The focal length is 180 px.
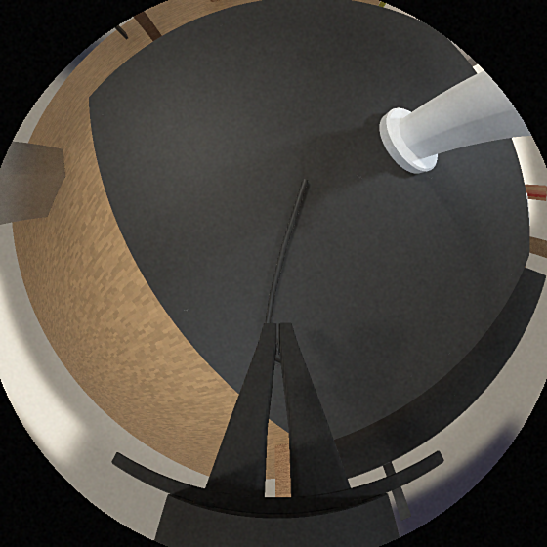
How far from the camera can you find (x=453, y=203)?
166 mm

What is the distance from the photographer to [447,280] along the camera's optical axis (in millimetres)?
198

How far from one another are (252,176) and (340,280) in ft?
0.483

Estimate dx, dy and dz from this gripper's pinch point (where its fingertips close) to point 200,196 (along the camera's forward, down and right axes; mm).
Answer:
(44, -120, -80)

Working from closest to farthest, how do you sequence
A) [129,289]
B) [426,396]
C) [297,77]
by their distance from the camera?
[297,77], [426,396], [129,289]

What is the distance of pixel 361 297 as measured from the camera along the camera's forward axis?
0.662ft

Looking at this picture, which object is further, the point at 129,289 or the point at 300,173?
the point at 129,289

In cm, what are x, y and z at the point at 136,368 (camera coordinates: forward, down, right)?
(121.4, 90.2, -130.0)

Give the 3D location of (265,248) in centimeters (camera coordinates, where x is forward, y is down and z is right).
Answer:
(18.6, -2.6, -0.9)

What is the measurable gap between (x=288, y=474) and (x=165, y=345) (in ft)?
6.398

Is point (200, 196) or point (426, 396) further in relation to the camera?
point (426, 396)

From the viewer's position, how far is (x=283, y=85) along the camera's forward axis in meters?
0.132

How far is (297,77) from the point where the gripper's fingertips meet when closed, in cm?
27.9

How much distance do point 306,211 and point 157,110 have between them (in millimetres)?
241

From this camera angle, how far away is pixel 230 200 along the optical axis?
0.566ft

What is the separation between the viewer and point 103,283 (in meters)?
0.988

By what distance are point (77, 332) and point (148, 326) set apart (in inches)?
55.66

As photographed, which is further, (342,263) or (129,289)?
(129,289)

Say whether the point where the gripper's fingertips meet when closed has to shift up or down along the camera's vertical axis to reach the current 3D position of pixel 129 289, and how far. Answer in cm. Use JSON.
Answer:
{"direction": "down", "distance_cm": 7.4}

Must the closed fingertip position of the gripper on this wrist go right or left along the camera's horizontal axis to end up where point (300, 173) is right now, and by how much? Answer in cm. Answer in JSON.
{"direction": "right", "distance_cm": 2.4}

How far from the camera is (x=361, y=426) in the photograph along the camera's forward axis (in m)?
0.297

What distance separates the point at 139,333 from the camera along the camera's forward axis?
109.6cm

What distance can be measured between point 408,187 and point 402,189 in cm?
1.2

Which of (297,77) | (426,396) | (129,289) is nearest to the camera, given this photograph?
(297,77)

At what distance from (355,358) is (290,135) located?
0.299m

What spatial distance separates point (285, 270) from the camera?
0.192m

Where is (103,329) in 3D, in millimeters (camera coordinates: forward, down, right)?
(1108, 522, -1585)
